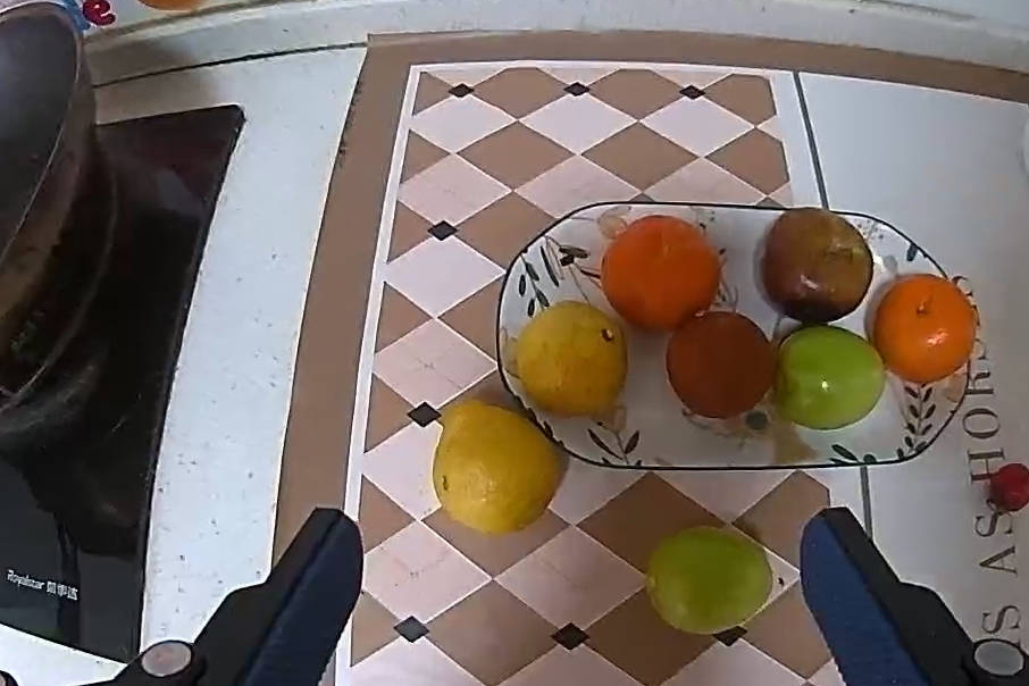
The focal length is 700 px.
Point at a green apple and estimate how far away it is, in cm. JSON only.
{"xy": [828, 373], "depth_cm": 33.4}
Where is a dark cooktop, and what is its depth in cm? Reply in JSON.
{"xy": [26, 532], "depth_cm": 34.0}
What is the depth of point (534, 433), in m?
0.334
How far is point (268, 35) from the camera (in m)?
0.485
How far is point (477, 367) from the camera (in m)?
0.396
